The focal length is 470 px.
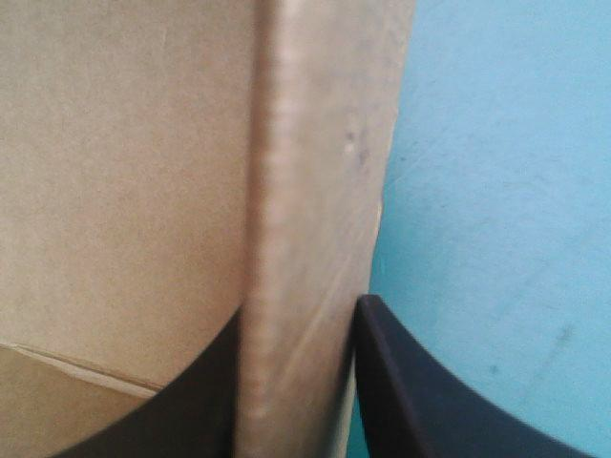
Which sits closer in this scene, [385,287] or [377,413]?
[377,413]

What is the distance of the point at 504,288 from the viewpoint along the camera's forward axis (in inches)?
9.28

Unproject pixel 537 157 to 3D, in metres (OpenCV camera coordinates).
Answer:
(0.110, -0.023, 0.225)

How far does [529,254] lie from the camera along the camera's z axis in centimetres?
23.2

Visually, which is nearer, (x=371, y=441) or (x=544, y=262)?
(x=371, y=441)

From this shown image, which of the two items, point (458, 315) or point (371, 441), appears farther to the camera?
point (458, 315)

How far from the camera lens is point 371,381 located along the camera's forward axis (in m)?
0.099

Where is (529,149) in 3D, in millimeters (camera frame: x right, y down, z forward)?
(106, -27, 225)

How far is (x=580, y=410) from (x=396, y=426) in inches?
8.45

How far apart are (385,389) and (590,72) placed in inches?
7.79

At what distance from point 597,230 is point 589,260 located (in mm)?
15

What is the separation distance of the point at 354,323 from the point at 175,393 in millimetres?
54

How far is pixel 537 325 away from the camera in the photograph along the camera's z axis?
0.776ft

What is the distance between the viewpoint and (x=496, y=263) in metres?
0.235

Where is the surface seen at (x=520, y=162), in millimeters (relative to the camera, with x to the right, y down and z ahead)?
(103, -21, 226)

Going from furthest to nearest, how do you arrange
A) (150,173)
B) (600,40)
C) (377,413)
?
(600,40)
(150,173)
(377,413)

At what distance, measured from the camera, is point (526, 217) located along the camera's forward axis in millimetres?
230

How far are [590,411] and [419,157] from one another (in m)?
0.154

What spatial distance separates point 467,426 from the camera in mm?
66

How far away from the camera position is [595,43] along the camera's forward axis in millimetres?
214

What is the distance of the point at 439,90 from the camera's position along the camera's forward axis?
224 millimetres

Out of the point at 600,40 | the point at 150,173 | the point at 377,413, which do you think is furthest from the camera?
the point at 600,40

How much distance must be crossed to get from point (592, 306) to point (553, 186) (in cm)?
6.3
